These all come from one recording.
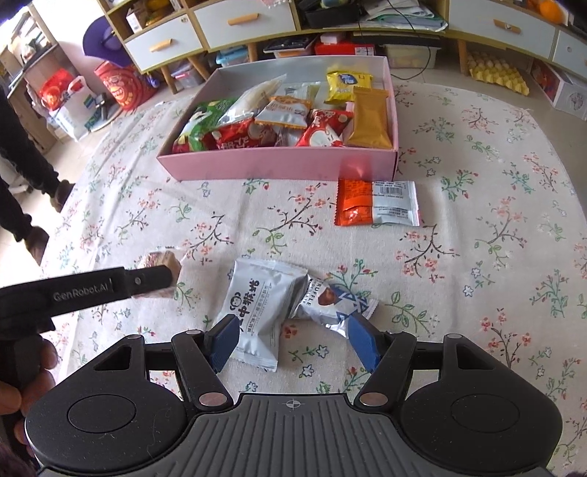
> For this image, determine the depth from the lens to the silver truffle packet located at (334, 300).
Approx. 0.193 metres.
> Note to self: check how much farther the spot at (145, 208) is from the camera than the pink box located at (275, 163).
Approx. 0.049 metres.
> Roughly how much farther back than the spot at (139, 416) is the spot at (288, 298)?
Approx. 0.159 metres.
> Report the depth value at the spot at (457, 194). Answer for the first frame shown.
Approx. 0.224 metres.
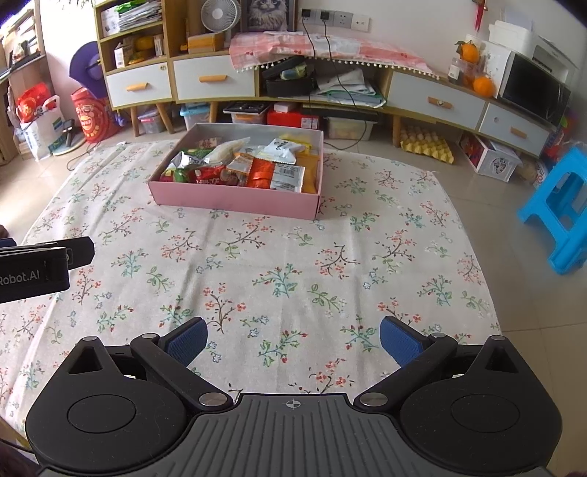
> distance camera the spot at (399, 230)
Approx. 0.375 metres.
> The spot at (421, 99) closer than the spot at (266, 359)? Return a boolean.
False
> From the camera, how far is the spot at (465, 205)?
Approx. 0.945 metres.
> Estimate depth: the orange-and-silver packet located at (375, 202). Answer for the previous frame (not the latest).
Approx. 0.226 metres.
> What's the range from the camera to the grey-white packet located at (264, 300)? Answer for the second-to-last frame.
Approx. 0.203 metres.
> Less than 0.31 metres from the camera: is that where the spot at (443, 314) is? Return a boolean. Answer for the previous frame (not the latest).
True
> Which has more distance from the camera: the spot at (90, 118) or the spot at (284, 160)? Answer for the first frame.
The spot at (90, 118).
